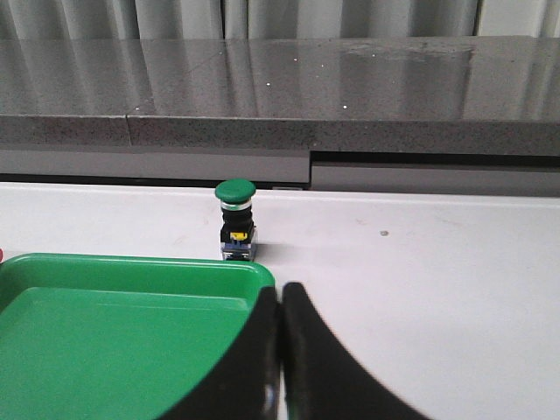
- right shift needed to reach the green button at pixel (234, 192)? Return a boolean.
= false
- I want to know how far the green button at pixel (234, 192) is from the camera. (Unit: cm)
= 39.0
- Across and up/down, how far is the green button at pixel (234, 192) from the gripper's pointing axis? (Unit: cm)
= left 4.4, down 5.9
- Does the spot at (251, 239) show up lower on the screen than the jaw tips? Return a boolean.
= false
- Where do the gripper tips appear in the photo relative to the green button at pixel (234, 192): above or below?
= below
